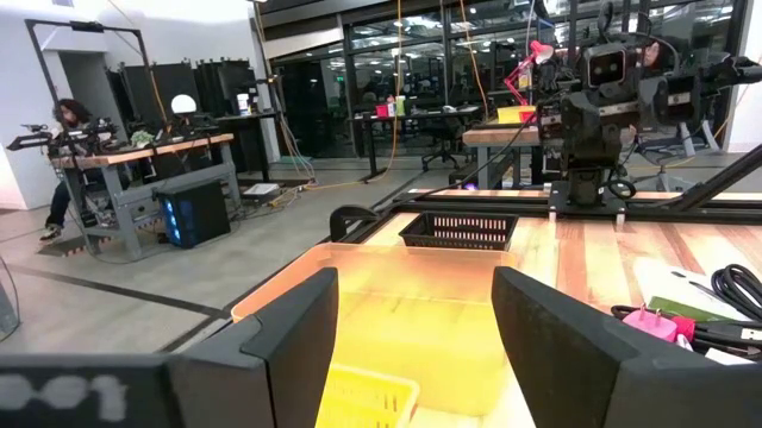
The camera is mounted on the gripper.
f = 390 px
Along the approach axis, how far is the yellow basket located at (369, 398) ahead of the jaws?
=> 0.123 m
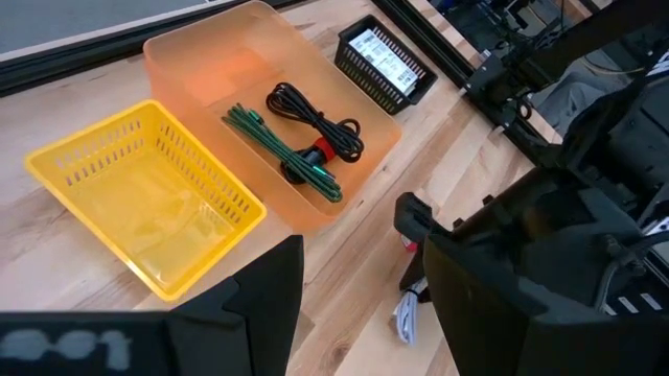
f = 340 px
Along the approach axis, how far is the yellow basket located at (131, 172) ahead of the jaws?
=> 0.212 m
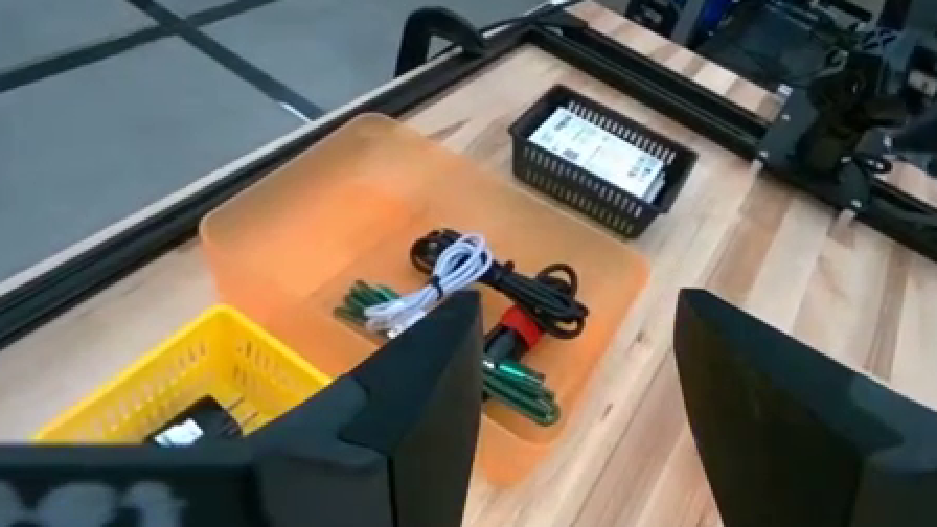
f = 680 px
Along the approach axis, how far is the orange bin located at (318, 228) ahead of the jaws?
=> 0.385 m
